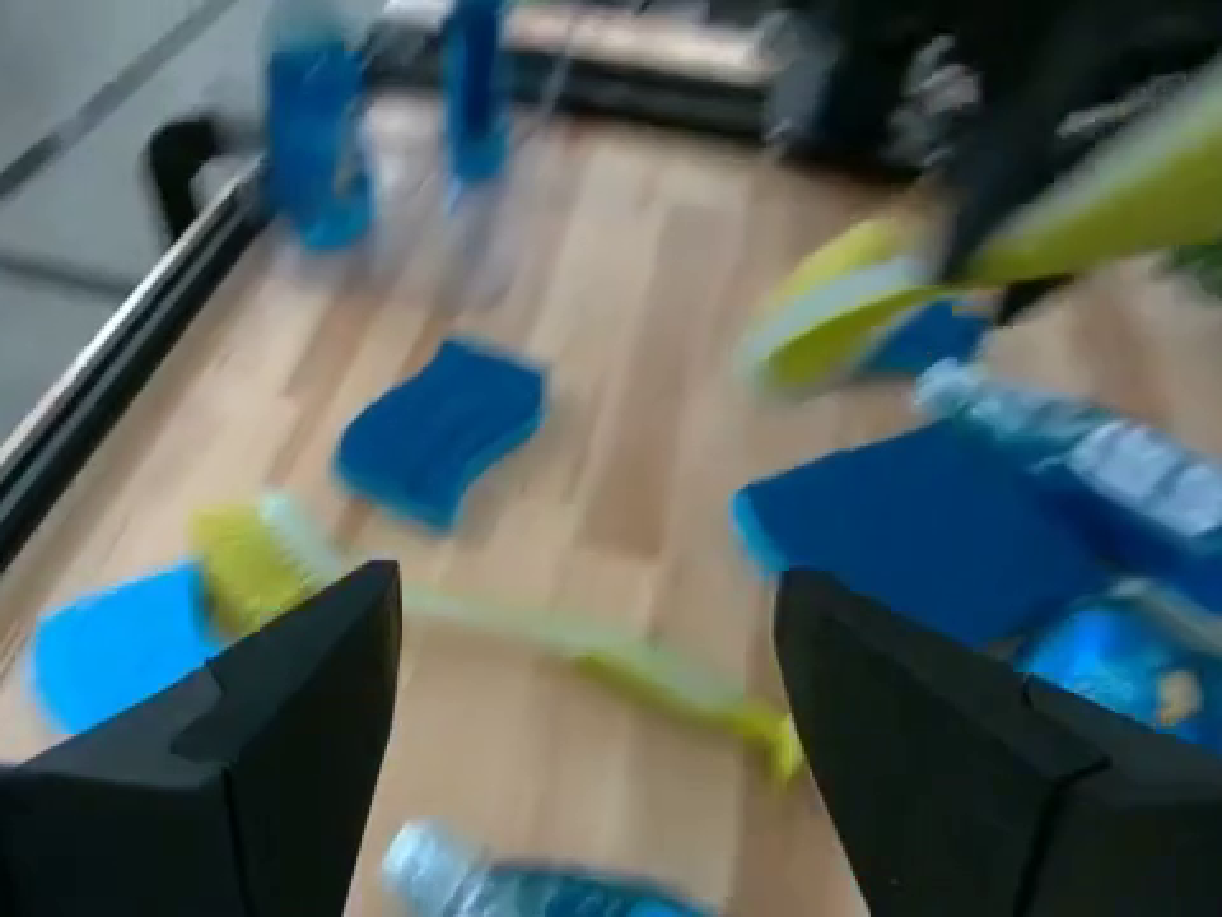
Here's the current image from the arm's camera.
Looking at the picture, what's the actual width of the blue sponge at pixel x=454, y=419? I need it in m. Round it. About 0.06 metres.
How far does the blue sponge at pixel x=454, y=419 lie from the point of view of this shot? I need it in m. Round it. About 0.41 metres.
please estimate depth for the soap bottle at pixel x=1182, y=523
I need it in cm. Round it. About 36 centimetres.
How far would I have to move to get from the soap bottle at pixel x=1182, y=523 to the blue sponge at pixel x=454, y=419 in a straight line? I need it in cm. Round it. About 33 centimetres.
